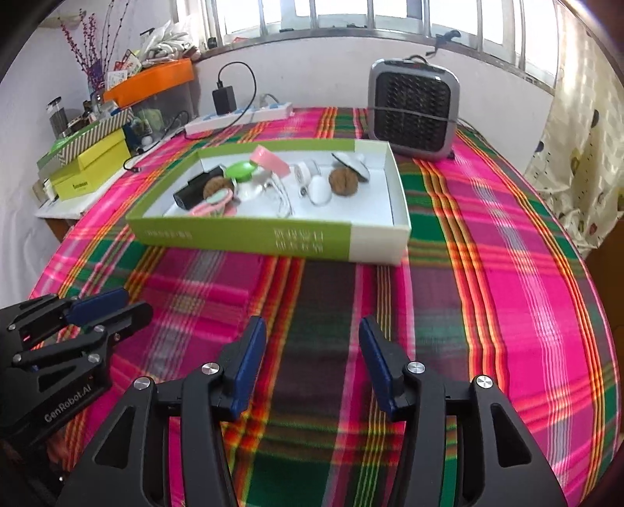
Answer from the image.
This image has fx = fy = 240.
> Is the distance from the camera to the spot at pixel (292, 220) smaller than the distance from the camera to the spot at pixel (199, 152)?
Yep.
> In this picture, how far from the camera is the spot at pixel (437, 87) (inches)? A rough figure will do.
8 inches.
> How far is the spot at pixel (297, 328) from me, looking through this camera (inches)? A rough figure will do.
5 inches.
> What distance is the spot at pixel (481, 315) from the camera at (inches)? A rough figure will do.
5 inches.
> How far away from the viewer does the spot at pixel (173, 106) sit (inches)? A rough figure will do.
19 inches.
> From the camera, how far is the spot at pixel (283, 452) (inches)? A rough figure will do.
4 inches.
